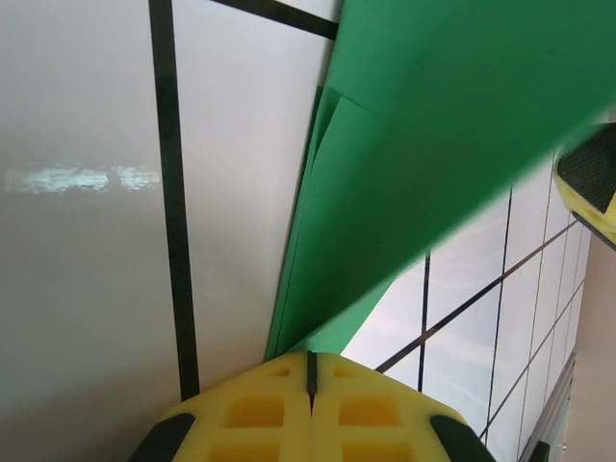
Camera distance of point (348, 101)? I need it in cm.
8.7
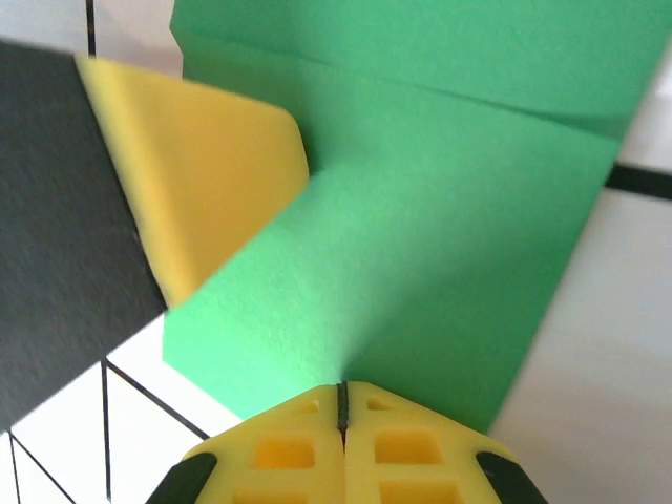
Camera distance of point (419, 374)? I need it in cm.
8.4
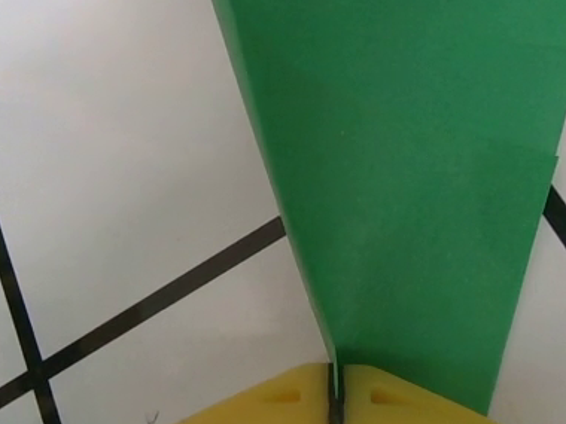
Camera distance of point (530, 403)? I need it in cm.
8.9
